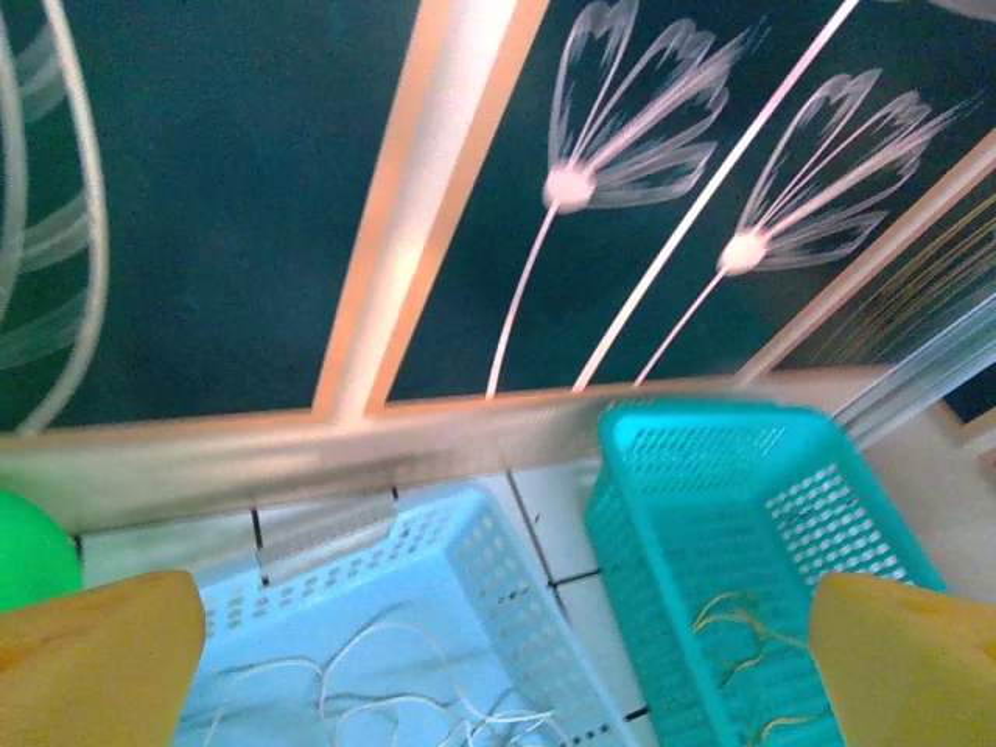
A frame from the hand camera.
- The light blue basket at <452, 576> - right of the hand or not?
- no
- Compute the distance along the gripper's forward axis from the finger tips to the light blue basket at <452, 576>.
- 25.6 cm
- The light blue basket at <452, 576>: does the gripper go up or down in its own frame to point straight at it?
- down
